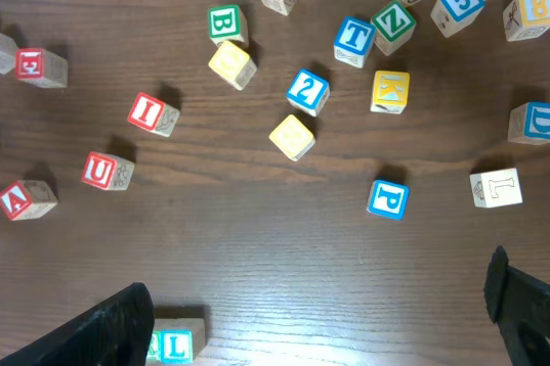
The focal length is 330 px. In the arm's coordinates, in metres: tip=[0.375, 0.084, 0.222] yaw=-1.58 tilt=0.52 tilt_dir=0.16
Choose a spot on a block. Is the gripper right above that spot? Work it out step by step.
Block: at (27, 199)
Where the gripper would land: (335, 238)
Gap right in the image: about -0.302 m
Gap up in the image: about 0.035 m
Image right, in the arm's axes = (cos(yaw), sin(yaw)) = (cos(-1.58), sin(-1.58)) = (-0.009, -1.000)
Image up, in the arm's axes = (-sin(yaw), cos(yaw)) = (1.000, -0.009)
Move = gap right * image right + gap up * image up = -0.302 * (-0.009, -1.000) + 0.035 * (1.000, -0.009) = (0.038, 0.302) m
Goal = tip + move = (0.375, 0.084) + (0.038, 0.302) = (0.413, 0.386) m
Length of the move = sqrt(0.038^2 + 0.302^2) = 0.304 m
Lined up (within 0.02 m)? 0.304 >= 0.02, so no
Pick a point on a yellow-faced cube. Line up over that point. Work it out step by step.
Yellow-faced cube: at (293, 138)
Where the gripper would land: (335, 238)
Gap right in the image: about -0.037 m
Gap up in the image: about 0.093 m
Image right, in the arm's axes = (cos(yaw), sin(yaw)) = (cos(-1.58), sin(-1.58)) = (-0.009, -1.000)
Image up, in the arm's axes = (-sin(yaw), cos(yaw)) = (1.000, -0.009)
Move = gap right * image right + gap up * image up = -0.037 * (-0.009, -1.000) + 0.093 * (1.000, -0.009) = (0.093, 0.036) m
Goal = tip + move = (0.375, 0.084) + (0.093, 0.036) = (0.468, 0.120) m
Length of the move = sqrt(0.093^2 + 0.036^2) = 0.100 m
Lined up before moving (within 0.02 m)? 0.100 >= 0.02, so no
